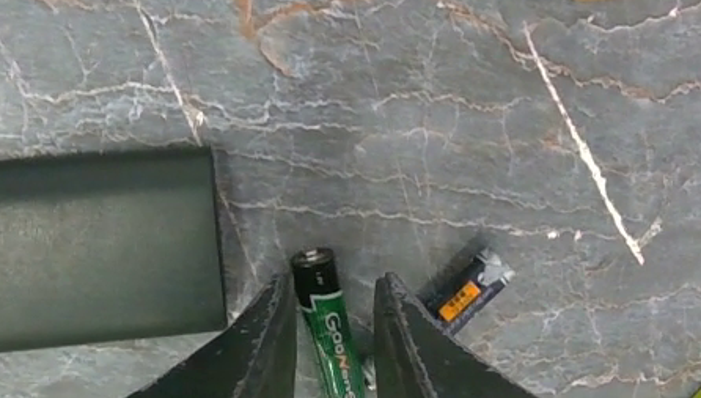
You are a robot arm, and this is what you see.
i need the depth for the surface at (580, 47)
About 6.3 in from the camera.
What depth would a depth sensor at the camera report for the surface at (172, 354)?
The surface at (172, 354) sits about 5.9 in away.
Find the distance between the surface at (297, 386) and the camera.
Around 6.3 in.
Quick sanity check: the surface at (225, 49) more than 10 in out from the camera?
nope
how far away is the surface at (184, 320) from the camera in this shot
Approximately 5.6 in.
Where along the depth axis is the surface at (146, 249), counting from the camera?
It's about 5.4 in away.
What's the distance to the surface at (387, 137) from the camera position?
The surface at (387, 137) sits about 6.0 in away.
